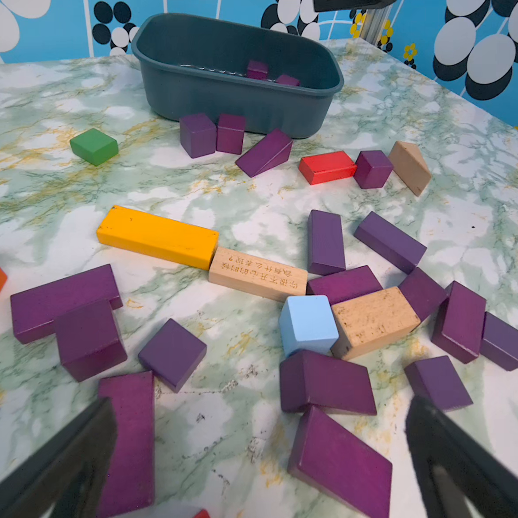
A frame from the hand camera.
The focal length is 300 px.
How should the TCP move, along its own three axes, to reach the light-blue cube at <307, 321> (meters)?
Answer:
Right: 0.034 m, down: 0.043 m, forward: 0.090 m
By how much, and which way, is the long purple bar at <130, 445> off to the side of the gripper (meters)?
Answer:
Left: 0.064 m
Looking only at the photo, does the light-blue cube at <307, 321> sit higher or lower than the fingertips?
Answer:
Higher
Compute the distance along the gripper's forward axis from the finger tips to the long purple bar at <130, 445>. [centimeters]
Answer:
3.0 cm
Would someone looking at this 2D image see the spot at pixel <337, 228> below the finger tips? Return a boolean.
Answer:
False
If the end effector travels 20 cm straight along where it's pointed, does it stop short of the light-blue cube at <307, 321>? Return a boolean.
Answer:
False
